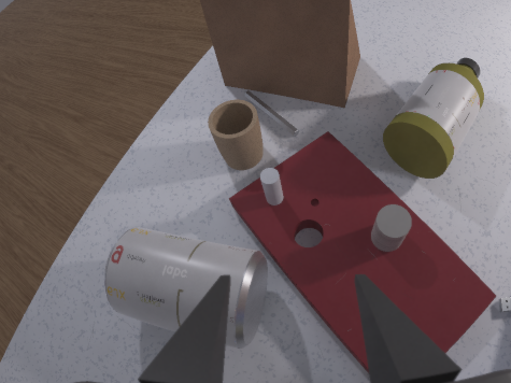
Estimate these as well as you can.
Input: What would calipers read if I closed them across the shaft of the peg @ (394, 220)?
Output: 2.7 cm
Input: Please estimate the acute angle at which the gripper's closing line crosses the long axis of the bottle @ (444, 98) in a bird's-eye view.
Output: 49 degrees
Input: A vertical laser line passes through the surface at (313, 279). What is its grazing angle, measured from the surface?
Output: 90 degrees
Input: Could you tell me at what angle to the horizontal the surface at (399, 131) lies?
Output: 90 degrees
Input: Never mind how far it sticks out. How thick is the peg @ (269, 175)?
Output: 1.5 cm
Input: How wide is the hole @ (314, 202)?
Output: 0.7 cm
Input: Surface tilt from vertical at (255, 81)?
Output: 0 degrees
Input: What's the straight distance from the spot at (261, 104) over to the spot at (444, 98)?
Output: 19.3 cm
